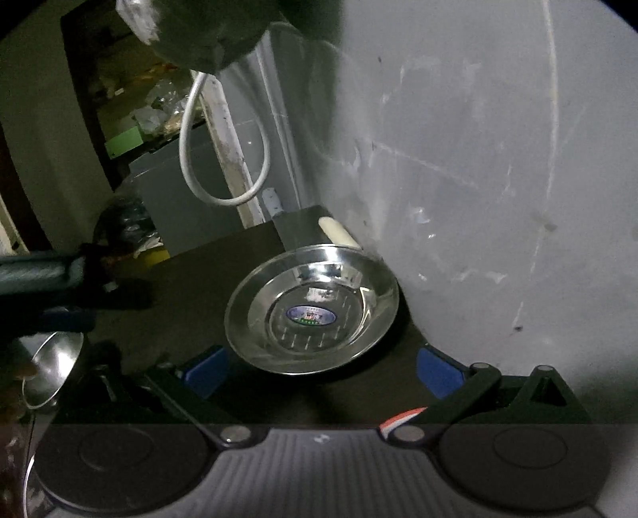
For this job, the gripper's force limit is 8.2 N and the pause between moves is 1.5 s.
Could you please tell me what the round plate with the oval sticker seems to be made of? It seems to be made of shiny metal, probably stainless steel.
How far back from the lens is the spot at [471, 51]? Roughly is fine. Write numbers in words. eight centimetres
Give me the depth of the blue sticker @ [313, 309]. Roughly is fine. Write numbers in words. twenty-eight centimetres
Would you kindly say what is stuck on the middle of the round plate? A small oval blue sticker is on the middle of the plate.
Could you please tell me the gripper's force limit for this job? 8.2 N
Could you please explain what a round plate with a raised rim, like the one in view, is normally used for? It is normally used for serving or holding food.
